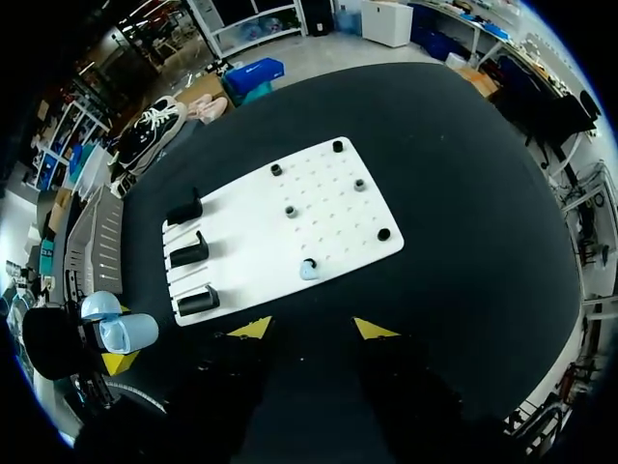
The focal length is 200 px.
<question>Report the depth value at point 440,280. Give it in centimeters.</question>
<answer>The depth is 18.7 cm.</answer>
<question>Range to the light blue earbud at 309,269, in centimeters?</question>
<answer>I'd say 19.3 cm.</answer>
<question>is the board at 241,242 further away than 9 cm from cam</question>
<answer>Yes.</answer>
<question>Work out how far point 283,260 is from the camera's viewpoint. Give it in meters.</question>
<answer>0.211 m, roughly.</answer>
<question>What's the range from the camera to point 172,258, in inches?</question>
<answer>Its depth is about 8.1 in.</answer>
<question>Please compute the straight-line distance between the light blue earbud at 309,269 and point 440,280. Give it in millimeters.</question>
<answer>Approximately 143 mm.</answer>
